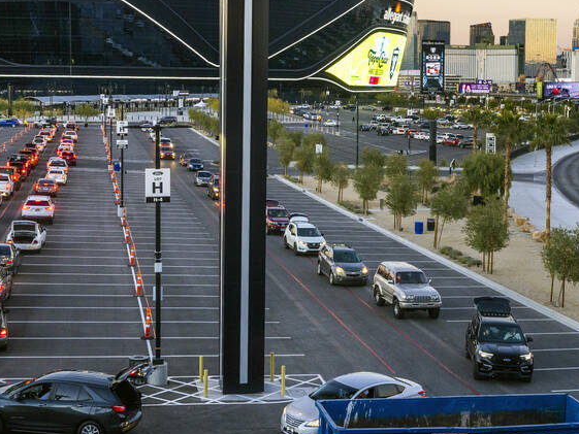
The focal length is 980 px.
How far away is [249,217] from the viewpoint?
84.8 ft

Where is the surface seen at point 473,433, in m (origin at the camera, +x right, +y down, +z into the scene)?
(3.20, 3.77, 16.99)

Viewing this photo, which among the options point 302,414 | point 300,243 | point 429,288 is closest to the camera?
point 302,414

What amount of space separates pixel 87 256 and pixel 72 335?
1547 cm

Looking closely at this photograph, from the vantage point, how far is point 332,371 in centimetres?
2777

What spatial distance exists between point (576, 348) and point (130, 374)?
619 inches

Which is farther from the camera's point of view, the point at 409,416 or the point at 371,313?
the point at 371,313

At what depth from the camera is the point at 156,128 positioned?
113 ft

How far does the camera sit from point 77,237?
52.4 metres

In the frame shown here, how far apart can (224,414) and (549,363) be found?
11.0 m

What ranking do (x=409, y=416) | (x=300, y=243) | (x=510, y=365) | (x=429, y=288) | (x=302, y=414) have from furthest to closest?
(x=300, y=243) → (x=429, y=288) → (x=510, y=365) → (x=302, y=414) → (x=409, y=416)

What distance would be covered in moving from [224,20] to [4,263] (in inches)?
688

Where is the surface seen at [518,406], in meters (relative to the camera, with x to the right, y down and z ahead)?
(4.40, 3.65, 18.67)

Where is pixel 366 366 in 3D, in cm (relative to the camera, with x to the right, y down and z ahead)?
(224, 431, 2829)

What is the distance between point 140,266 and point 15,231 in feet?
21.3

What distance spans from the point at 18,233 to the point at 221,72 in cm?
2356

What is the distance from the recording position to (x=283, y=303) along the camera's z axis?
37584 millimetres

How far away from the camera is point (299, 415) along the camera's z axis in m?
21.6

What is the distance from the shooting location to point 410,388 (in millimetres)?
22841

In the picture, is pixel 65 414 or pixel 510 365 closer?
pixel 65 414

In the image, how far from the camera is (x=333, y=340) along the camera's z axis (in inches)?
1244

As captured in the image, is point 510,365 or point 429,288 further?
point 429,288

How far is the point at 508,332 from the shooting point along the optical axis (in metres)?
27.8
